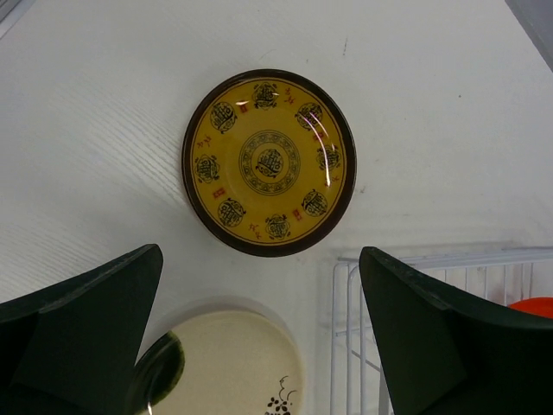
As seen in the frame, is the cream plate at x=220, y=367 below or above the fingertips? below
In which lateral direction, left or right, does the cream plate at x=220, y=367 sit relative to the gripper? left
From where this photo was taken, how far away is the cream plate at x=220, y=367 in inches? 11.0 inches
